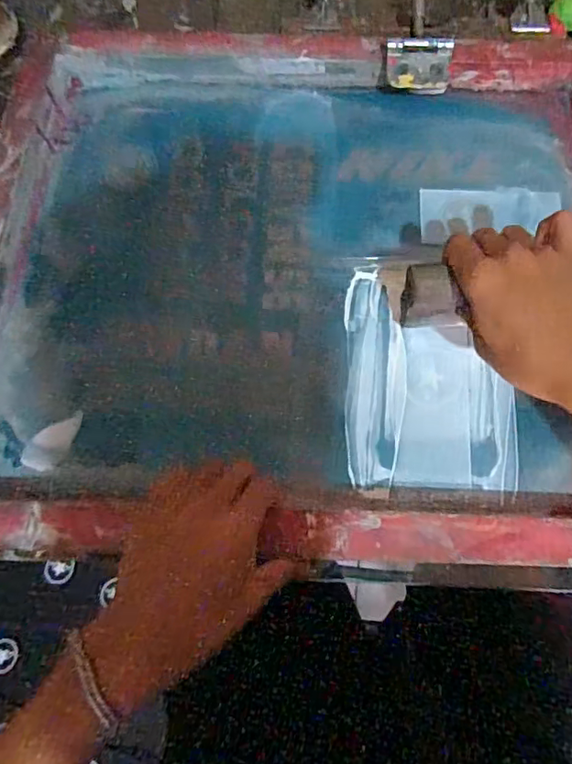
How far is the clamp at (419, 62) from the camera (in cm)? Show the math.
Opposite edges: (383, 64), (450, 64)
Real span ≈ 6.3 cm
Apparent span = 450 − 383 = 67 px
Focal length ≈ 570 px
Depth = focal length × real span ÷ apparent span = 570 × 6.3 ÷ 67 = 53.6 cm
